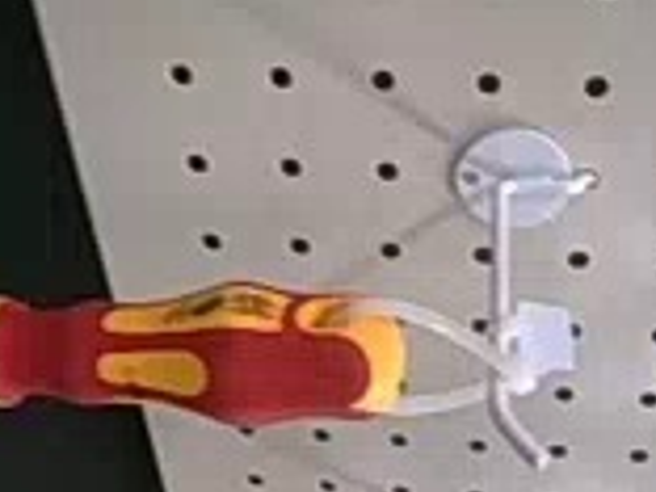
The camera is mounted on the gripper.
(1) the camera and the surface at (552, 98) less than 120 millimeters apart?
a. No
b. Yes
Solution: a
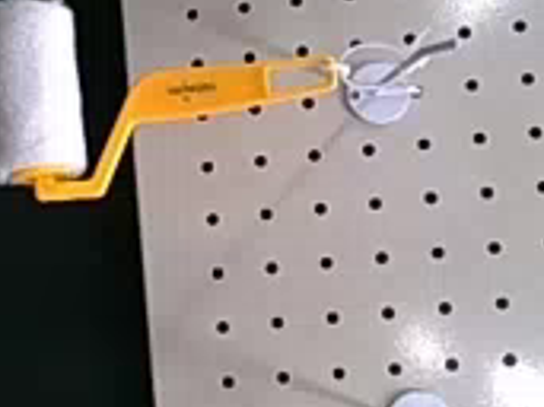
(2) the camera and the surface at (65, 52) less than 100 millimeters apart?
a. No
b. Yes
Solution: a
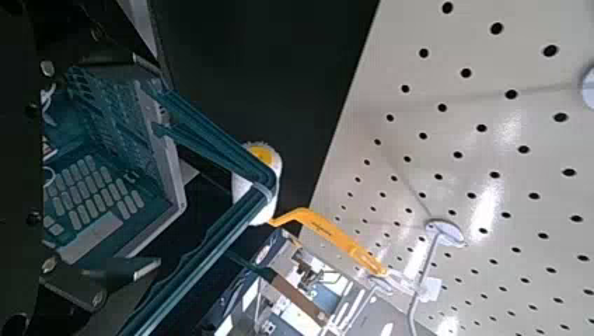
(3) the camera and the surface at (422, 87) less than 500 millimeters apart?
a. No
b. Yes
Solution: b
